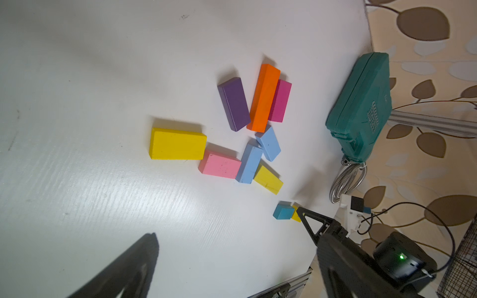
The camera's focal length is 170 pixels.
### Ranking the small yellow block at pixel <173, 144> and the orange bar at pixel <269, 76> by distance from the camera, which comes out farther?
orange bar

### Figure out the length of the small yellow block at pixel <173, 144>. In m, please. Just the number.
0.060

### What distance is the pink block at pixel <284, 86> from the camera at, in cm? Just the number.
25.6

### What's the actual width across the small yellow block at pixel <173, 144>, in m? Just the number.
0.031

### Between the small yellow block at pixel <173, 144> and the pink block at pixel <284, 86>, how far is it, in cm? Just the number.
18.1

